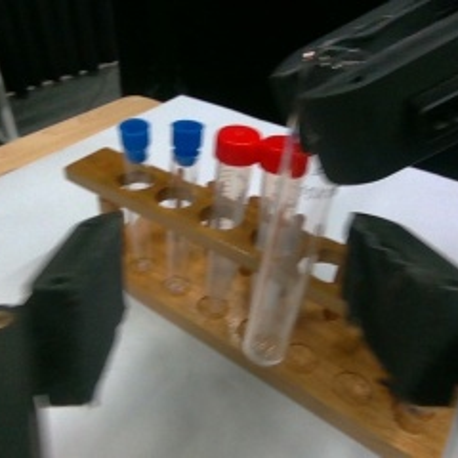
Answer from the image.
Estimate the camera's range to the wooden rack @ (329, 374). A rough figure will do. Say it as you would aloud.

Twenty-two centimetres

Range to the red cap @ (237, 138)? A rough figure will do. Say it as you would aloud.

Eighteen centimetres

